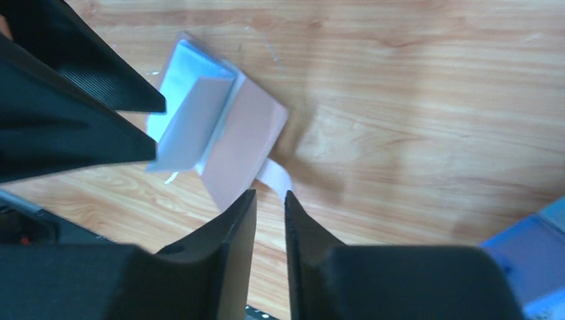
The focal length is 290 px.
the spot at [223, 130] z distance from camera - 0.26 m
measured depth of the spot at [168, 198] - 0.31 m
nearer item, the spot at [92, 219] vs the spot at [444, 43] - the spot at [444, 43]
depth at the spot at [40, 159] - 0.13 m
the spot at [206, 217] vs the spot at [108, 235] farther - the spot at [108, 235]
